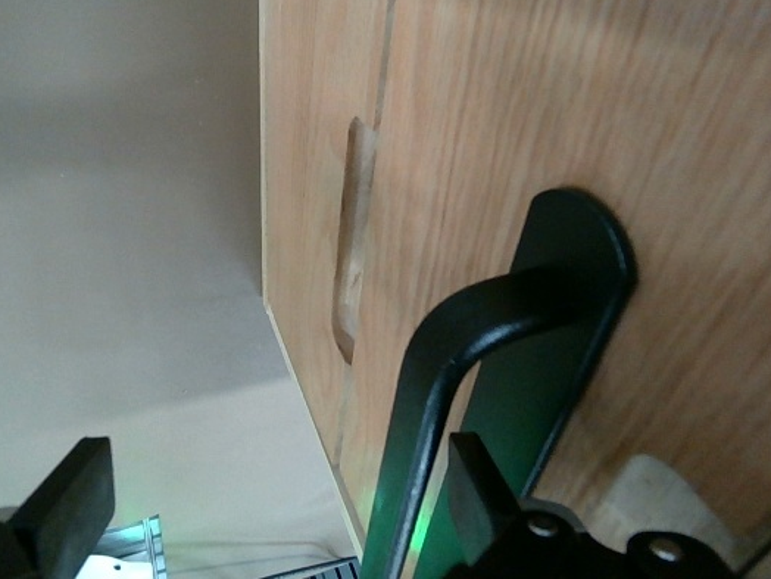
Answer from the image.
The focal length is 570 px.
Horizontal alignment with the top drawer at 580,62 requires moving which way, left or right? right
